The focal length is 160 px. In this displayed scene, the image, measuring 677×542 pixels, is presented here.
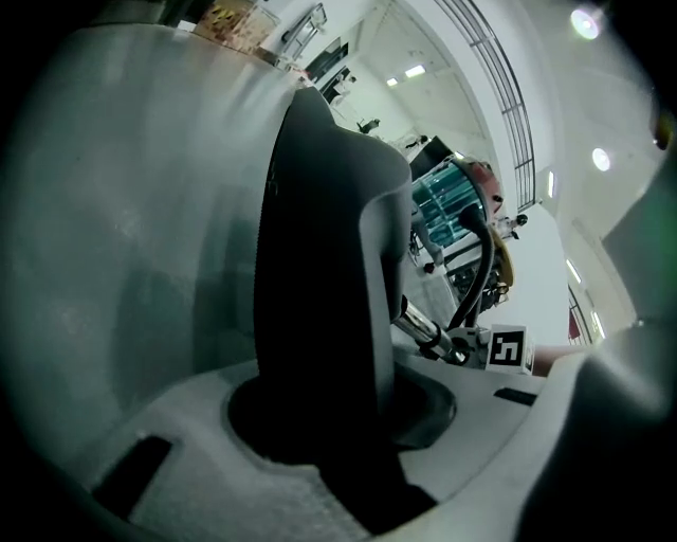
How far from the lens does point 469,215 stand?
0.450 metres

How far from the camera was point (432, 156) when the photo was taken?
0.647 m

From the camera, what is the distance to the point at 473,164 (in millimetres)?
429

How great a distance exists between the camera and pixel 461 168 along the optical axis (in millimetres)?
423

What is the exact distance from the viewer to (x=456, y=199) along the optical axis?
0.474 metres

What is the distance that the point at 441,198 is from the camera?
49.9 cm
